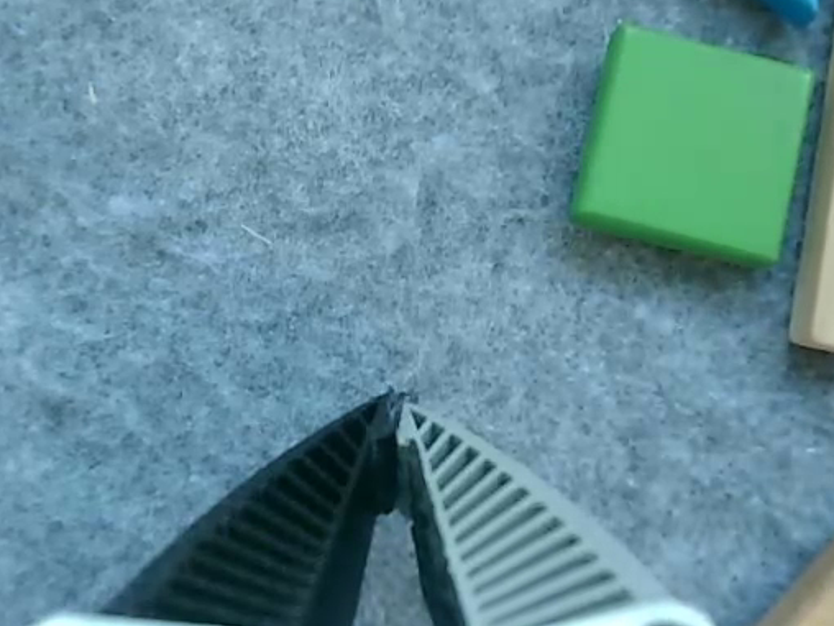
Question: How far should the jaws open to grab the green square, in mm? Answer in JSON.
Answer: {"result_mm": 36}

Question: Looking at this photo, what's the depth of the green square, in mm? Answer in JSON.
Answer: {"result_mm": 126}

